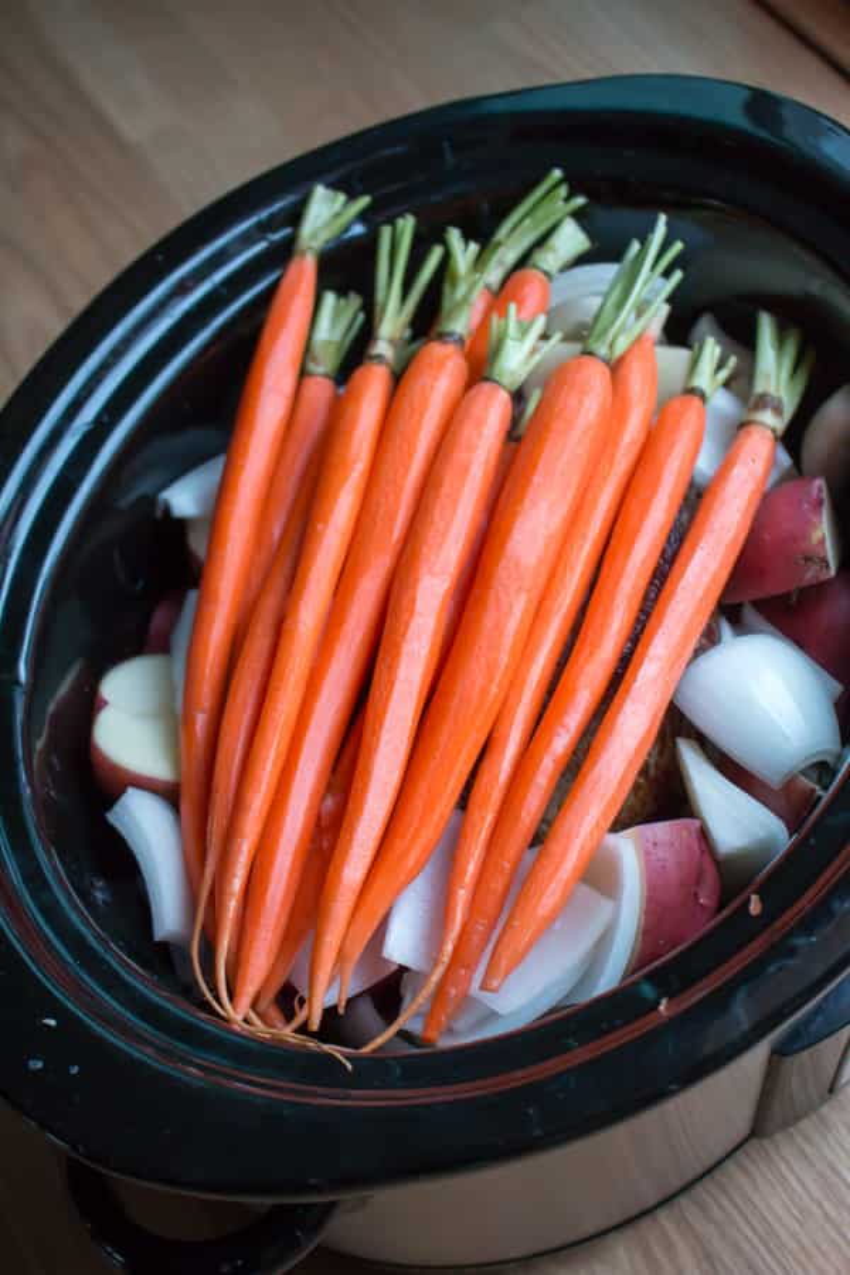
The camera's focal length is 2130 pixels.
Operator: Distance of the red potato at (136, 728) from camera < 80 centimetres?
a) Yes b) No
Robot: a
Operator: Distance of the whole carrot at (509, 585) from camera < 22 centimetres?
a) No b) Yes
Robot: a
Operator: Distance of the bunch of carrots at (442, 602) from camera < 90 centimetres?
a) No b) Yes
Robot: b
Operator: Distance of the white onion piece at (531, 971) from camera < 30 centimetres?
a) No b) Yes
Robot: a
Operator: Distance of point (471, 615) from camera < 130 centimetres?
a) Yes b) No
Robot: a
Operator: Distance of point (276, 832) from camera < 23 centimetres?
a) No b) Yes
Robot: a
